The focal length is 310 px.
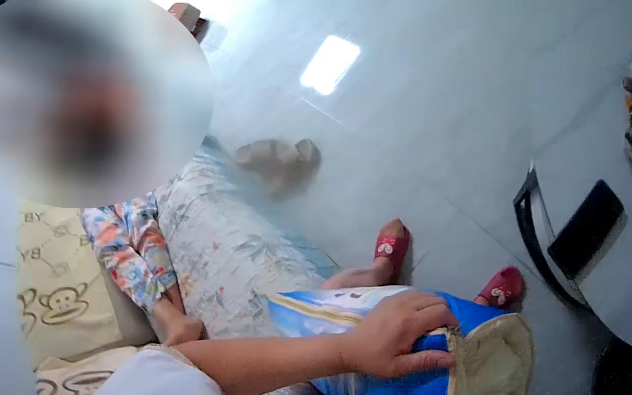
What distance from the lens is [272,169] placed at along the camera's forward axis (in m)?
1.227

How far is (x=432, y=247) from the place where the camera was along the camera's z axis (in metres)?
0.917

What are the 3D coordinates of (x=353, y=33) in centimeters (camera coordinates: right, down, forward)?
(20.1, -78.3, 135.5)

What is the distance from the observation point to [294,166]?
120.2cm

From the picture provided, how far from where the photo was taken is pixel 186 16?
182.6 centimetres

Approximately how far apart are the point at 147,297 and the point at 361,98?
104.1 cm

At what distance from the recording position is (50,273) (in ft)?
2.964

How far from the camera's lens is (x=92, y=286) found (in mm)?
960

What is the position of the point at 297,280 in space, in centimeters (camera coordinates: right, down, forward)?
(-4.3, 20.3, 74.7)

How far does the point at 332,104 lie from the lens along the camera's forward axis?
1.263 metres

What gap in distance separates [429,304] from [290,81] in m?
1.402

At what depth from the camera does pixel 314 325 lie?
0.405 metres

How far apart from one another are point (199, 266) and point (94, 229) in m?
0.476

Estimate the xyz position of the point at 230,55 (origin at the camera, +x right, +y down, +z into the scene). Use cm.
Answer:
(-52.5, -90.7, 179.4)

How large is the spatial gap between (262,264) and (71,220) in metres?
1.051

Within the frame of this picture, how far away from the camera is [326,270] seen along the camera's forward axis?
0.832 meters
